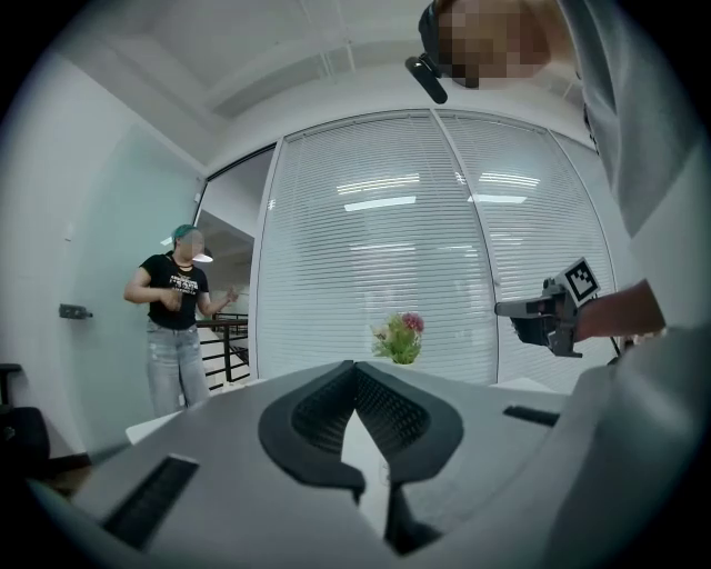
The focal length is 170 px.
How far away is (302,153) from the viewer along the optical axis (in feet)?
3.09

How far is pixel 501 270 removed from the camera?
59.5 centimetres

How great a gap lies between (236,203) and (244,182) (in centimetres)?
45.4

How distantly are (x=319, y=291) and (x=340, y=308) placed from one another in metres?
0.12

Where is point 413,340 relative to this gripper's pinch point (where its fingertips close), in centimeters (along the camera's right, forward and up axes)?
(13.7, 27.9, -8.6)

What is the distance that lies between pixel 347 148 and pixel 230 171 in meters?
1.17

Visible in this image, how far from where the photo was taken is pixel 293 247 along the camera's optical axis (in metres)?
0.80

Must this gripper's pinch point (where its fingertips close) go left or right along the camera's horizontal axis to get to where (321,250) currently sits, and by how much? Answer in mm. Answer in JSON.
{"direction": "left", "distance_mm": 164}

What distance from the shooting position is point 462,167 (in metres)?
0.71

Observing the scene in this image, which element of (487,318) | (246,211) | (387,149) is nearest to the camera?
(487,318)

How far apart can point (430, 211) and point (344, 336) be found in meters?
0.69

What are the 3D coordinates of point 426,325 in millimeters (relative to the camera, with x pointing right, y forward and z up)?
(288, 638, -166)

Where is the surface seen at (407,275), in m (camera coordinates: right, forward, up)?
(0.221, 0.687, 0.038)

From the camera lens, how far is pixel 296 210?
0.84 meters

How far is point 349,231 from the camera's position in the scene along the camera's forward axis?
0.77 meters

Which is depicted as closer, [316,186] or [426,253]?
[426,253]

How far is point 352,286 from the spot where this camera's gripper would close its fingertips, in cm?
61.2

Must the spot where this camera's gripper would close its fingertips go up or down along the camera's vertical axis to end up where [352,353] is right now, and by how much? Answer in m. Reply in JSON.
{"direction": "down", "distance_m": 0.239}

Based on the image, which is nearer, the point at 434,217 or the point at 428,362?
the point at 428,362

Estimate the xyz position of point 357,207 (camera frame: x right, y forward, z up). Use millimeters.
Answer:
(12, 786, 381)

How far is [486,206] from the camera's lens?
653mm

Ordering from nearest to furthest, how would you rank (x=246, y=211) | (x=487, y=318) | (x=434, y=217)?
(x=487, y=318)
(x=434, y=217)
(x=246, y=211)

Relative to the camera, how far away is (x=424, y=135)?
0.80 meters

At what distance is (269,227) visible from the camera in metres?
0.85

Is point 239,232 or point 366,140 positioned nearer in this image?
point 366,140

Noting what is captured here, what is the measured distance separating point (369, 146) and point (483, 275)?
96.1 cm

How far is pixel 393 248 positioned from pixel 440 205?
32.6cm
